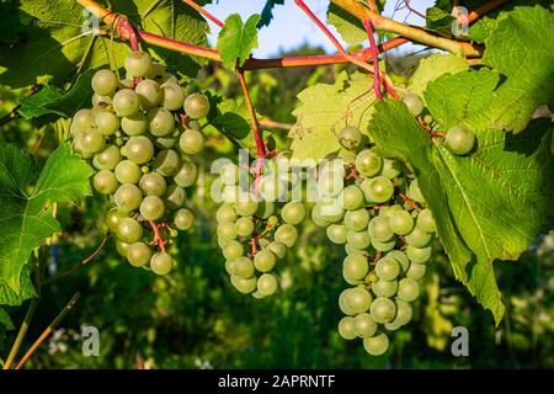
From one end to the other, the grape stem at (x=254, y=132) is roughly 7.6 cm.
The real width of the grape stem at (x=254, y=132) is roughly 0.5 cm.
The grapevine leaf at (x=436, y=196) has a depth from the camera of 56.7 cm.
